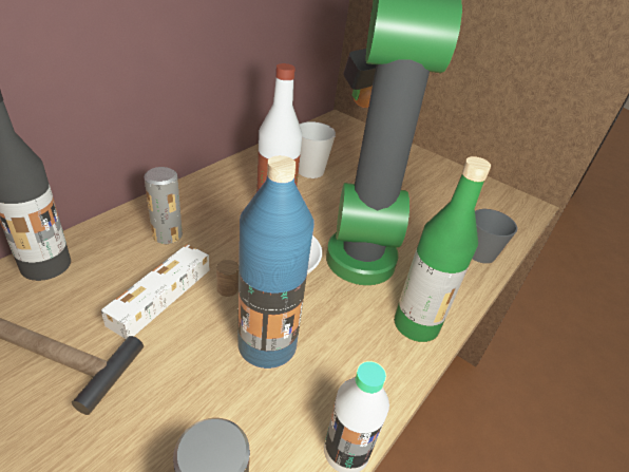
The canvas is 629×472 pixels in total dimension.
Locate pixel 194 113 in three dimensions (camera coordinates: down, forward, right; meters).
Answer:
(-0.250, 0.962, -0.245)

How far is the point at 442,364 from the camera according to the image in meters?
0.707

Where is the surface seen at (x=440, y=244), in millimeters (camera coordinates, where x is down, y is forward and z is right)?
(11, 622, 167)

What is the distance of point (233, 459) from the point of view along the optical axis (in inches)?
17.89

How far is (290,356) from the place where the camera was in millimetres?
678

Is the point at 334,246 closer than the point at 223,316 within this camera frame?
No

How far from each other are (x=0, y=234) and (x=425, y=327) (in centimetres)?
69.3

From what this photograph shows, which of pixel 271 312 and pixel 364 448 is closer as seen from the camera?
pixel 364 448

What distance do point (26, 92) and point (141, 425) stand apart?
1.647 feet

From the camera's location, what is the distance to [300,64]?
3.800 ft

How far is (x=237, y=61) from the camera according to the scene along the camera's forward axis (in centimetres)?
98.9

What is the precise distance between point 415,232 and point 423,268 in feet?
1.006

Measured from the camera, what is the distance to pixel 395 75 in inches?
25.19

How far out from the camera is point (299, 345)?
0.704 m

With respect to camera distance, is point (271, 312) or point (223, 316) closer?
point (271, 312)

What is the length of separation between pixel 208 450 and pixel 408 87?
511 mm

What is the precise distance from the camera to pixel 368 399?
487 mm
